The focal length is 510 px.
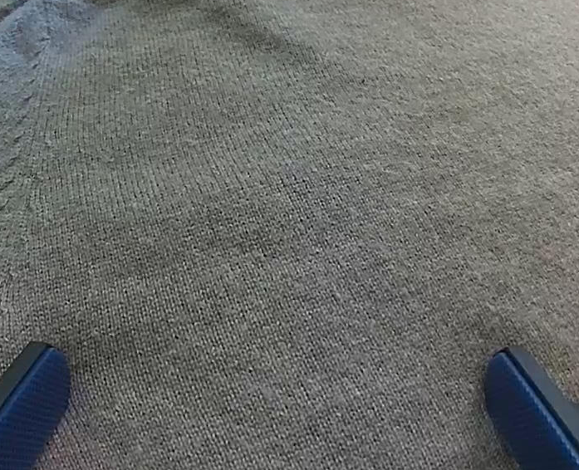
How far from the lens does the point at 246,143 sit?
0.467 ft

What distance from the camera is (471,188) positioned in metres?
0.137

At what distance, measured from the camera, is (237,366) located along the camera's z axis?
0.109 m

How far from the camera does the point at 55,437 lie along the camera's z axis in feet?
0.318

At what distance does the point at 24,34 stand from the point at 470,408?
19.2cm

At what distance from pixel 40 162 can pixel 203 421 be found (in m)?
0.087

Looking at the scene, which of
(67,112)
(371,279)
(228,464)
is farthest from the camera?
(67,112)

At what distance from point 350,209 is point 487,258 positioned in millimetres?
38

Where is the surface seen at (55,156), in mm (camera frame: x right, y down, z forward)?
(-68, -22, 137)

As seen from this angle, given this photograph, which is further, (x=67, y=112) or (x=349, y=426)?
(x=67, y=112)

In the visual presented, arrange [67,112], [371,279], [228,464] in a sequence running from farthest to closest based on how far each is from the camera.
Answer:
[67,112]
[371,279]
[228,464]

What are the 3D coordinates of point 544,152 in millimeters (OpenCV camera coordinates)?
(81, -25, 146)

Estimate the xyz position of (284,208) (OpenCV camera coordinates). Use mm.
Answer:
(-1, -7, 131)

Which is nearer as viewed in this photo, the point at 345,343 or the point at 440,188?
the point at 345,343

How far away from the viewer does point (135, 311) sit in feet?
0.373

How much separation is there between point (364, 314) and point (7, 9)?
18.3 cm

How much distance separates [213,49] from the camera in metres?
0.165

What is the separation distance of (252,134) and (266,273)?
0.147 feet

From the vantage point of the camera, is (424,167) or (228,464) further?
(424,167)

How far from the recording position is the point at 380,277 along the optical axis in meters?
0.122

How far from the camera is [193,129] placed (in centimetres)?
14.4

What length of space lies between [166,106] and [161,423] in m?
0.093

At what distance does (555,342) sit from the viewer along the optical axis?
0.369ft
